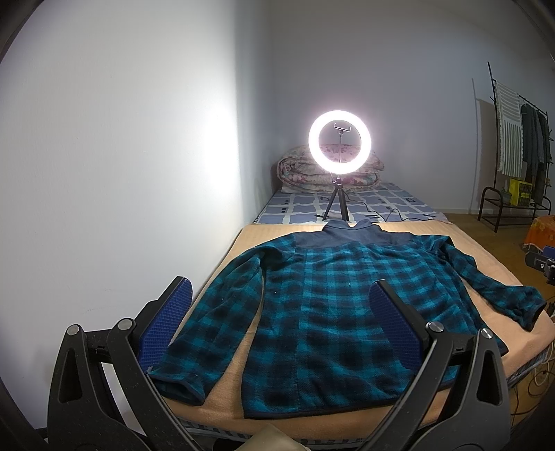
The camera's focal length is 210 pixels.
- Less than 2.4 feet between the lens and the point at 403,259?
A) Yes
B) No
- A) Yes
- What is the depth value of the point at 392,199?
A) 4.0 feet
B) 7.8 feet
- A) 4.0 feet
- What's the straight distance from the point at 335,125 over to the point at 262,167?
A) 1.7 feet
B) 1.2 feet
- A) 1.7 feet
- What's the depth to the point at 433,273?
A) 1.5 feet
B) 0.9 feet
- A) 1.5 feet
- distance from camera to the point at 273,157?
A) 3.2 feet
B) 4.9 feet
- B) 4.9 feet
